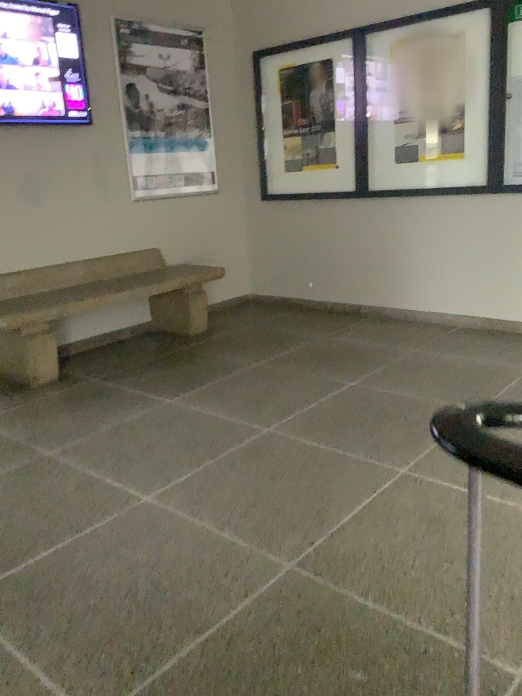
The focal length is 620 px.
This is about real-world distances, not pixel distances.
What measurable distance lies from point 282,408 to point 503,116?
2.25 metres

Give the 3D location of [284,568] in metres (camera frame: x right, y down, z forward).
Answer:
(0.07, 0.65, 1.86)

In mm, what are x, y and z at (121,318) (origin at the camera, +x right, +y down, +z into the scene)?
(-994, -215, 4426)

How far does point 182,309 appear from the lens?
439cm

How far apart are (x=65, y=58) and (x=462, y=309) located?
3.06 m

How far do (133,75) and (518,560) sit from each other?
12.9 ft

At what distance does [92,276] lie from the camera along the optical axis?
164 inches

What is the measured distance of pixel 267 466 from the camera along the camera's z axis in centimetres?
250

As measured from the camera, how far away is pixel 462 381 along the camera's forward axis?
10.5 feet

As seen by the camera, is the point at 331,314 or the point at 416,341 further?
the point at 331,314

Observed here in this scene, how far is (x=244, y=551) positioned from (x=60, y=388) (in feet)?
6.62

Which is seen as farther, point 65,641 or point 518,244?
point 518,244

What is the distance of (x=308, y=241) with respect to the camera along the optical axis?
16.1 ft

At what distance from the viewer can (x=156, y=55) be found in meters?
4.45

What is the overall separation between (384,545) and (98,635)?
87 cm

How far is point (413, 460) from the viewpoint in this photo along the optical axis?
242cm

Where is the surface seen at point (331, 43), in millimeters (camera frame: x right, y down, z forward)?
(499, -2151, 4322)

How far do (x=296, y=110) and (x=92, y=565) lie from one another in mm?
3784

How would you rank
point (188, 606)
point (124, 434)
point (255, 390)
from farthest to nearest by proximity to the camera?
point (255, 390) > point (124, 434) > point (188, 606)

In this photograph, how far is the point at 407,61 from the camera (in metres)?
4.00

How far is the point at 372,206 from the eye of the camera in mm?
4450

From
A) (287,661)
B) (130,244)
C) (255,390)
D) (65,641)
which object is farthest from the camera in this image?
(130,244)

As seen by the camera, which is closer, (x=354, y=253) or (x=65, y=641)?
(x=65, y=641)
